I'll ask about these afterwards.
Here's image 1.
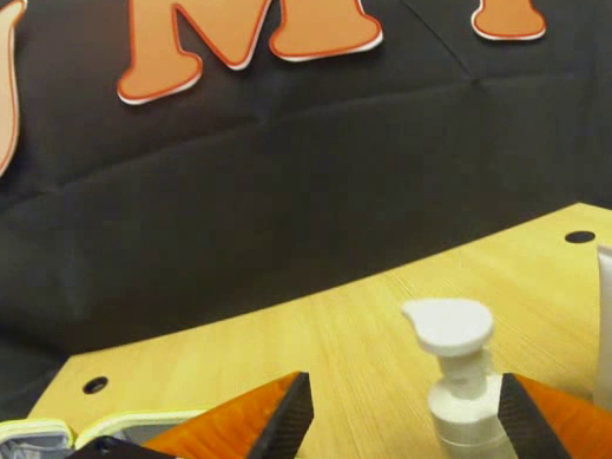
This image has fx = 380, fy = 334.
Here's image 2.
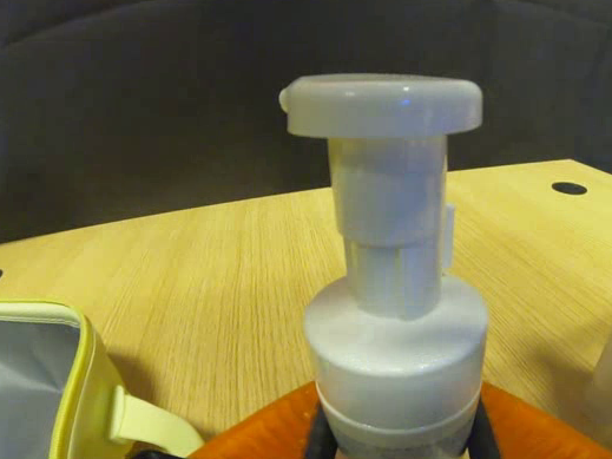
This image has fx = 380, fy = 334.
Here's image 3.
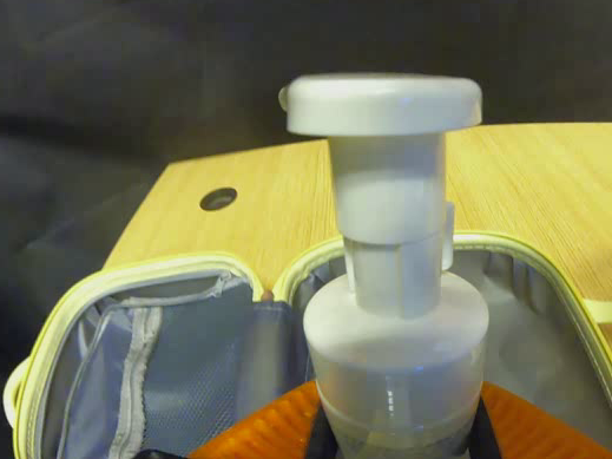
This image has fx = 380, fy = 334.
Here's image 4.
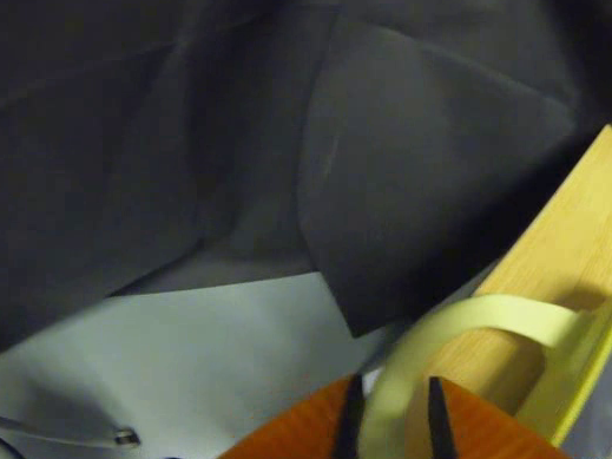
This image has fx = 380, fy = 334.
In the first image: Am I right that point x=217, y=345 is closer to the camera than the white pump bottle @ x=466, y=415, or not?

No

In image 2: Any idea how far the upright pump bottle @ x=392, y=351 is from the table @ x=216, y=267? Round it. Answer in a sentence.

I get 33 cm.

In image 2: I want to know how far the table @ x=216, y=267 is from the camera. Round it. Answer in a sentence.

The table @ x=216, y=267 sits about 39 cm away.

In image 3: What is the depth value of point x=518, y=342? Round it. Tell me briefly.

Roughly 24 cm from the viewpoint.

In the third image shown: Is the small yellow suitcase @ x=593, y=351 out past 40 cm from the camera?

No

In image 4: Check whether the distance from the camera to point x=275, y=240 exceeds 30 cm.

Yes

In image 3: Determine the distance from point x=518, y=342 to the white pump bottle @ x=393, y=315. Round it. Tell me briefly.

Looks like 22 cm.

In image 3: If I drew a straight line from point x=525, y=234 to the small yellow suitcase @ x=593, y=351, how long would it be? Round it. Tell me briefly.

~22 cm

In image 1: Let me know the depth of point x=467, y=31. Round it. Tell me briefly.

Around 51 cm.

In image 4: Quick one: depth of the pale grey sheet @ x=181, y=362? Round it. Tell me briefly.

About 72 cm.

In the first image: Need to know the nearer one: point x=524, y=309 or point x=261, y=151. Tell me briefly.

Should be point x=524, y=309.

